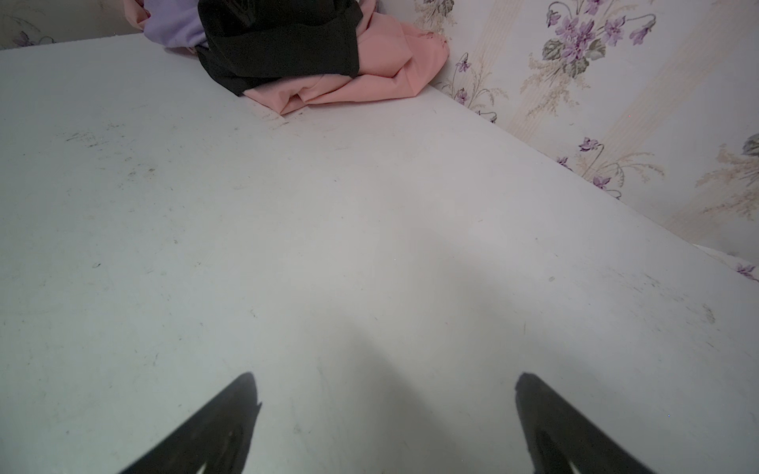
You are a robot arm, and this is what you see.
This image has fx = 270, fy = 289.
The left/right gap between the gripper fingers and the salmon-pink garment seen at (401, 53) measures 3 cm to the right.
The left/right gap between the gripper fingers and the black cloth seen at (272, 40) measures 12 cm to the left.
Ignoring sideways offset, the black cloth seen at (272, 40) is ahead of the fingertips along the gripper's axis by 28 cm.
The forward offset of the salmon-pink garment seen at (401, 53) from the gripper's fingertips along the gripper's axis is 38 cm.
